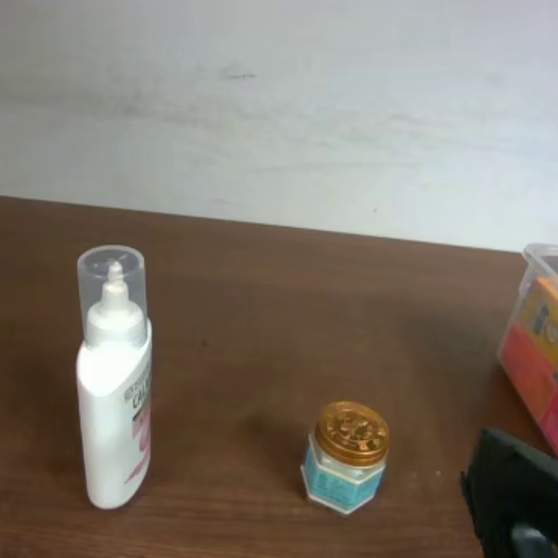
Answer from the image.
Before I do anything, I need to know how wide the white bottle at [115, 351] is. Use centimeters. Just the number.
3.6
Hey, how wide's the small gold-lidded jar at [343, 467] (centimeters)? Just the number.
4.1
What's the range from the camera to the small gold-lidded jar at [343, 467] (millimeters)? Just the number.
264
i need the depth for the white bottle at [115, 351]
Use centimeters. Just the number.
22.6
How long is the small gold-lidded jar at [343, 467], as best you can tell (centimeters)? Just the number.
5.9
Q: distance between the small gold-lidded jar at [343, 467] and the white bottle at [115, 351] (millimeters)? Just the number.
135
